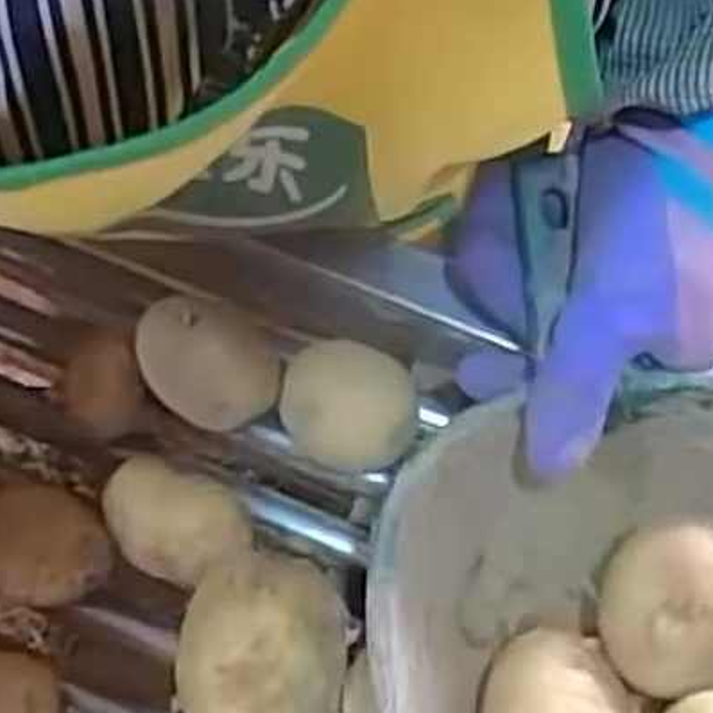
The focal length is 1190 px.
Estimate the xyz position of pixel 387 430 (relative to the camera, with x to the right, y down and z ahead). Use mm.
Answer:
(12, 29, 466)

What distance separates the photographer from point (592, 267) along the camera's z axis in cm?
39.8

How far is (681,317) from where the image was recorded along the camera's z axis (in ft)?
1.32

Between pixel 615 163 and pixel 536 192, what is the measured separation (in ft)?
0.11

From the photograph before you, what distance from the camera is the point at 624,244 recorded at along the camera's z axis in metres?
0.39

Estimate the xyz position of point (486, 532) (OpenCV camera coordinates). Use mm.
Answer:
(49, 66, 451)

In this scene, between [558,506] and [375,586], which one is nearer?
[375,586]

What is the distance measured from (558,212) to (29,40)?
22.0cm

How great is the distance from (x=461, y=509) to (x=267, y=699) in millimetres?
96

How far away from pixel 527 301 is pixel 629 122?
0.07 metres

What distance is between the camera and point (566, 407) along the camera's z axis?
0.40m

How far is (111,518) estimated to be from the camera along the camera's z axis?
45.7 centimetres

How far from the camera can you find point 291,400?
46.6 cm

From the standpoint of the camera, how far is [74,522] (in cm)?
44.9

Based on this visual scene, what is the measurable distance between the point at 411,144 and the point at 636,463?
0.17m

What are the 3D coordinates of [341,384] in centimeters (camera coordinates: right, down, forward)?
(-0.6, 1.0, 46.3)

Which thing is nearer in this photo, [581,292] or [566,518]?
[581,292]

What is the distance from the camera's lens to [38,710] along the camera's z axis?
0.45 metres

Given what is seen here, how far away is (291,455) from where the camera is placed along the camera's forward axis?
503mm

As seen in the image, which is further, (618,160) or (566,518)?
(566,518)

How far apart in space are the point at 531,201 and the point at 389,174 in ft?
0.28
